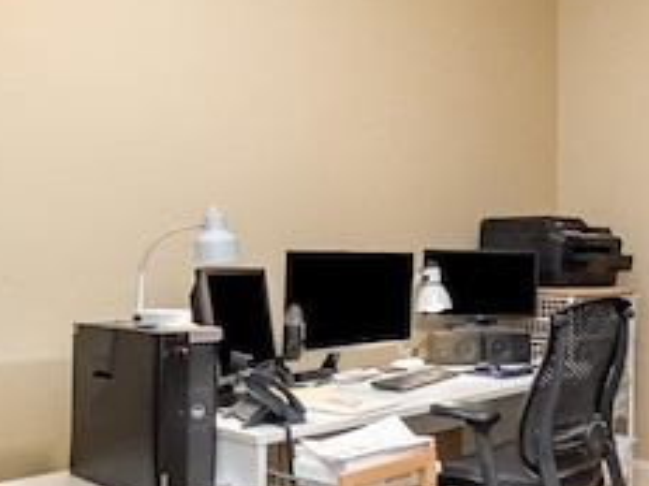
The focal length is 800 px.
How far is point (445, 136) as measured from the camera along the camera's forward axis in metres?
3.75

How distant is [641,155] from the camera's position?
12.8 ft

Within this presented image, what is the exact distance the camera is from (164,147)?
2870 mm

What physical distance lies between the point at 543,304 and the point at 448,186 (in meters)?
0.73

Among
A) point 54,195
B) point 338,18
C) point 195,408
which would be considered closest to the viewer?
point 195,408

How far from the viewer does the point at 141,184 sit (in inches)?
111

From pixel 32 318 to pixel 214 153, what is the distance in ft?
2.64

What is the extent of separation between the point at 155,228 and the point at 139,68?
521 millimetres

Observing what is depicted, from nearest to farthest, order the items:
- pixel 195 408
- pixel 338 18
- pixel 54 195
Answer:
1. pixel 195 408
2. pixel 54 195
3. pixel 338 18

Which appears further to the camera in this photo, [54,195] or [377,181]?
[377,181]

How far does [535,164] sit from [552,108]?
0.37m

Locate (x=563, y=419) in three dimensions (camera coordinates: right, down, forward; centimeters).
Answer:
(76, 57, 243)

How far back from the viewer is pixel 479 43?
3903 millimetres

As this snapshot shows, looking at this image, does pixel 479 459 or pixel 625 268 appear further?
pixel 625 268

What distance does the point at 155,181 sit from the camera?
9.34ft

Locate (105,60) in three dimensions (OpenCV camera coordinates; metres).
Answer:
(-0.65, -0.57, 2.76)

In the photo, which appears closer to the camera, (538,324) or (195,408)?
(195,408)

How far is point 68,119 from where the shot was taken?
8.83ft

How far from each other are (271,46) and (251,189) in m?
0.55

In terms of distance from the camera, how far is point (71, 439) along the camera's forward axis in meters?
2.52

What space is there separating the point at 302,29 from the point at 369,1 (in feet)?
1.32

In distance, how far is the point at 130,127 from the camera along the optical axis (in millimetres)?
2805

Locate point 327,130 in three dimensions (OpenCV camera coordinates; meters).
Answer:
(0.04, -0.45, 3.30)
